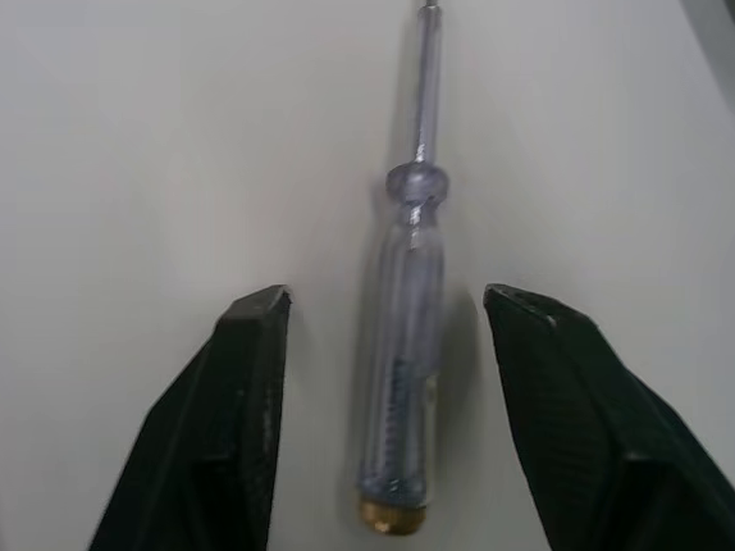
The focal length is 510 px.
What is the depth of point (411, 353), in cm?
10.0
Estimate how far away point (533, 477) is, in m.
0.081
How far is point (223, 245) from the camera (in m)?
0.108
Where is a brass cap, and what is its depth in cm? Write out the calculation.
Location: (388, 520)
Edge pixels: (360, 513), (421, 524)
Size in pixels = √((421 - 360)² + (524 - 513)²) = 62 px
Physical size ≈ 1.1 cm
Distance = focal length × physical size / size in pixels = 510 × 1.1 / 62 = 9.0 cm
